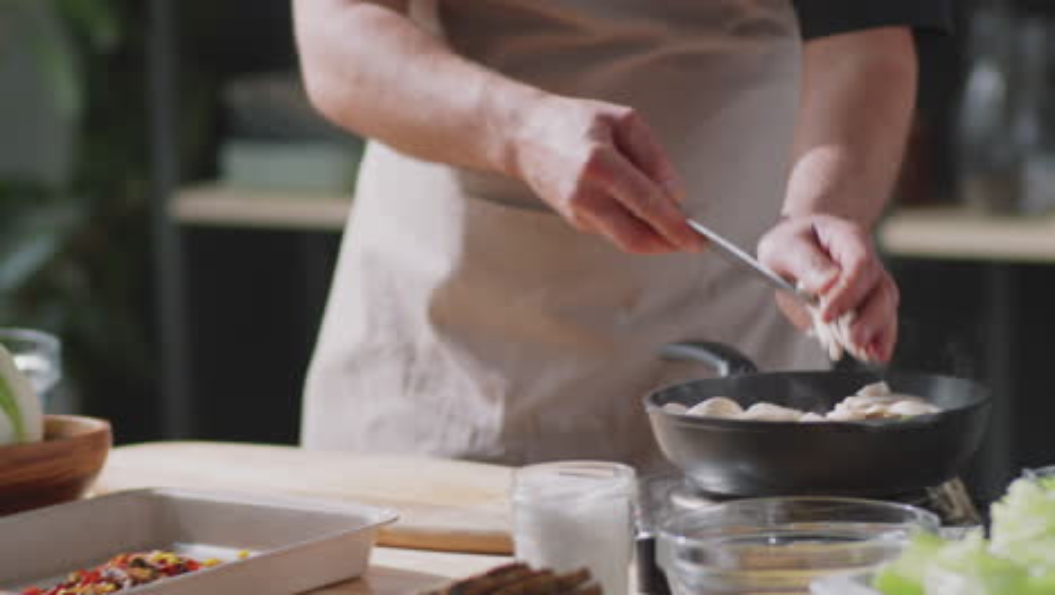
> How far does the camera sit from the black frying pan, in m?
about 2.02 metres
